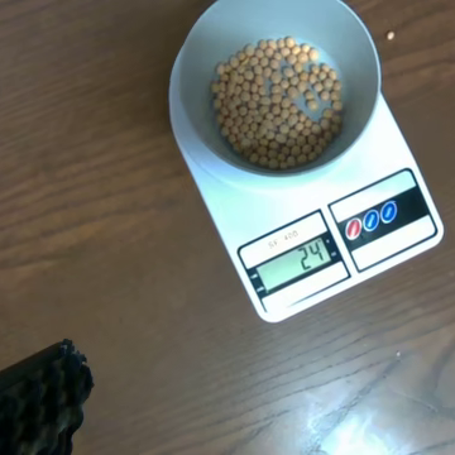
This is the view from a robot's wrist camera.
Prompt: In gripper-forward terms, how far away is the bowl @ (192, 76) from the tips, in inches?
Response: 7.8

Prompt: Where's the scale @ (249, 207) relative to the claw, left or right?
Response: left

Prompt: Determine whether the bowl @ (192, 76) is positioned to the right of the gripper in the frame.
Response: no

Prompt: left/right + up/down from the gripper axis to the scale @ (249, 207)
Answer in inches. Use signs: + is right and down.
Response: [-0.9, 1.8]

